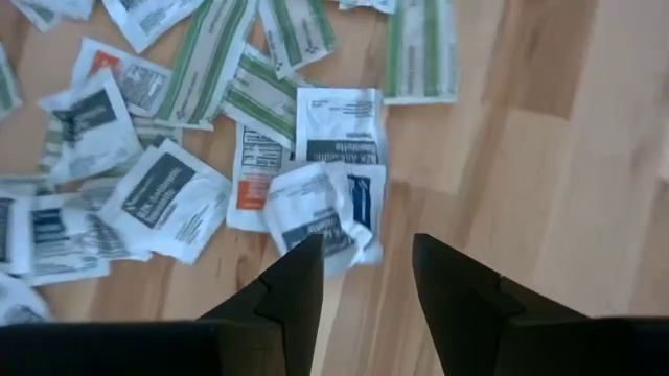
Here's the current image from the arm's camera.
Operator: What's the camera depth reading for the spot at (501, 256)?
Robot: 16.5 centimeters.
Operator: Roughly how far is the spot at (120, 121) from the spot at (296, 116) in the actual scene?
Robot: 9.9 centimeters.
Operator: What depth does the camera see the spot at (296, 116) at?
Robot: 17.8 centimeters.
